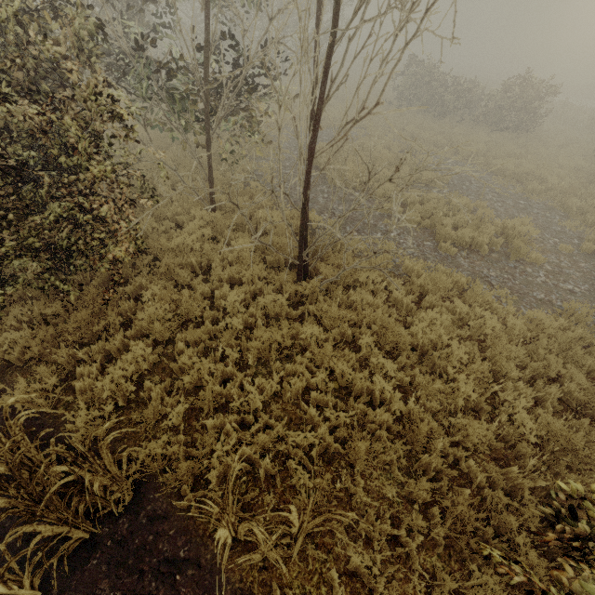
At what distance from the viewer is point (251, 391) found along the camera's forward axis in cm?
472

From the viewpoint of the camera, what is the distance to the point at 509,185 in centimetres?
1359

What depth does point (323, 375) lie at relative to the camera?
4.81 m

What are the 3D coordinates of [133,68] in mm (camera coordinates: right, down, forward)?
(-3650, -5097, 6617)

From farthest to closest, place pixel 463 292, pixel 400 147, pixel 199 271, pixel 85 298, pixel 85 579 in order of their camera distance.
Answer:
1. pixel 400 147
2. pixel 463 292
3. pixel 199 271
4. pixel 85 298
5. pixel 85 579

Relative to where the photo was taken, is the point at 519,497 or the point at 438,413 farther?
the point at 438,413

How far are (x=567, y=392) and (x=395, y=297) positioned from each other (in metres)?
3.41

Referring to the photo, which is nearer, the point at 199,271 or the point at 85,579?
the point at 85,579

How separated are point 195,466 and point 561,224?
1402cm

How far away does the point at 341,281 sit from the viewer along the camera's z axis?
7.01 metres

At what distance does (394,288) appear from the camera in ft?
22.3

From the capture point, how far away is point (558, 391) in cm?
504

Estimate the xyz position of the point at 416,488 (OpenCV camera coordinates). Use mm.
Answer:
(1524, 2457, 3826)

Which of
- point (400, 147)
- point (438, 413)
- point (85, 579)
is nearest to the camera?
point (85, 579)

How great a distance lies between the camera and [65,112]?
3820 millimetres

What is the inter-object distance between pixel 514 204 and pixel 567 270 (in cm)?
443

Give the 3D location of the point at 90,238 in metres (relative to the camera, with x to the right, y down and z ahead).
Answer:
(-3.37, -0.96, 4.85)

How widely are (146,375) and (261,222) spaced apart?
16.0 feet

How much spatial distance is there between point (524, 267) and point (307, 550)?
906 centimetres

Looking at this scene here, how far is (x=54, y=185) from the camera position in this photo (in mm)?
4477

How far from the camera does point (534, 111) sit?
19.7 m

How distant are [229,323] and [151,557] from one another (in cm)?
330

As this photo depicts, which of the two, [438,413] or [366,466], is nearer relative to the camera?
[366,466]
